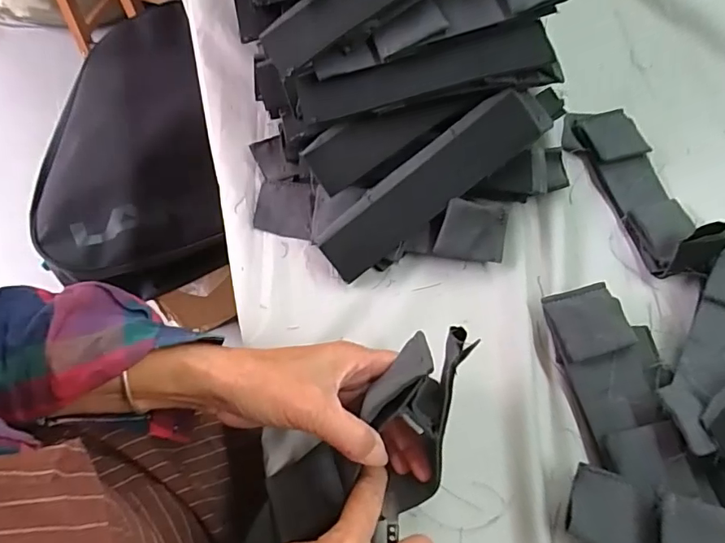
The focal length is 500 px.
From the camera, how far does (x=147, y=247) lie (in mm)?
782

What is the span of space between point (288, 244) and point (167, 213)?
0.490 metres

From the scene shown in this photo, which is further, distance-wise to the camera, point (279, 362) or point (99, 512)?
point (279, 362)

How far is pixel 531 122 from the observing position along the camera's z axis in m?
0.375

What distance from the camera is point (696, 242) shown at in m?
0.357

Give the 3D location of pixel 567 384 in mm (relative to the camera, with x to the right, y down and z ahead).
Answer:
(146, 81, 356)

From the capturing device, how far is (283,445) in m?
0.339

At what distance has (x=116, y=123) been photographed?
2.873 feet

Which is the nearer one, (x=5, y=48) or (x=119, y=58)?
(x=119, y=58)

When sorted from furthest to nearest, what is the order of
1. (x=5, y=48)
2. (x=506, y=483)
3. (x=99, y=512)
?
(x=5, y=48) → (x=506, y=483) → (x=99, y=512)

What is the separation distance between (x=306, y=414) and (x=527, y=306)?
0.651 ft

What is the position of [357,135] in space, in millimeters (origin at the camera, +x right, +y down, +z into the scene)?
(-4, -104, 383)

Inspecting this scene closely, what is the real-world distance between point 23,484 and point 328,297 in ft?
0.772

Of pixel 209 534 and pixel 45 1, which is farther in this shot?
pixel 45 1

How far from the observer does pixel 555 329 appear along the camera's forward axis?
359 mm

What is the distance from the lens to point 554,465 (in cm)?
33.6

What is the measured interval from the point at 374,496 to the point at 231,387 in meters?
0.102

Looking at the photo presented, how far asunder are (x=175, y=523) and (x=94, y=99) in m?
0.791

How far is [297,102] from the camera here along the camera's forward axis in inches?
15.32

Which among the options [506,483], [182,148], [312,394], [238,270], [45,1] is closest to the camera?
[312,394]

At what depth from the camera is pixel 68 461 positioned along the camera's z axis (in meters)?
0.206

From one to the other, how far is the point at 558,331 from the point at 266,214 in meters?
0.243

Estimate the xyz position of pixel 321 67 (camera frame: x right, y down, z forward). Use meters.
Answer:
(-0.030, -0.150, 0.368)
